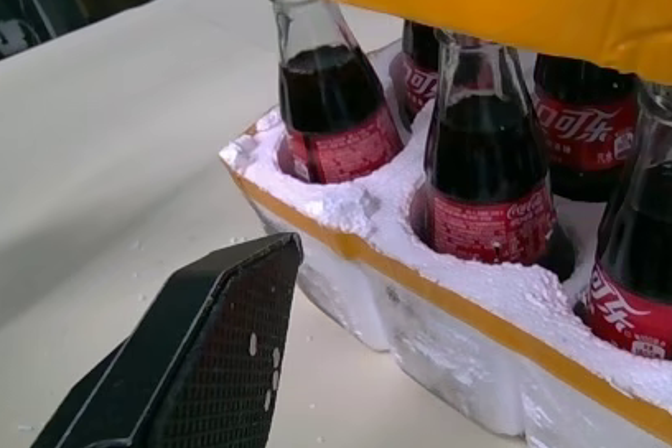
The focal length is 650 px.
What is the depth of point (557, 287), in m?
0.233
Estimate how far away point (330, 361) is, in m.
0.341
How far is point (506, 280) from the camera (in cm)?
23.5
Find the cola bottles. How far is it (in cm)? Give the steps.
Position in the image: (481, 183)
Opposite edges: (480, 260), (518, 59)
Span in the image = sqrt((518 - 480)^2 + (260 - 59)^2) = 205 px
True span ≈ 7.6 cm
Depth = focal length * true span / span in the image = 650 * 7.6 / 205 = 24.1 cm
